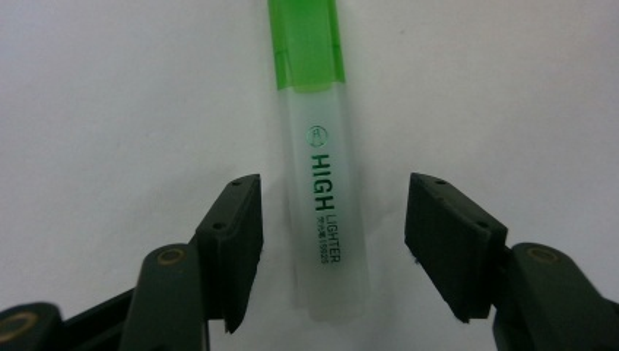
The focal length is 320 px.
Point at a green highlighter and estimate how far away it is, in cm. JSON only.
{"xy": [326, 217], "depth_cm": 10.7}
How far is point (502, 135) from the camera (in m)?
0.121
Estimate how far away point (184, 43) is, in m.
0.120
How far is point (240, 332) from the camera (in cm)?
12.0
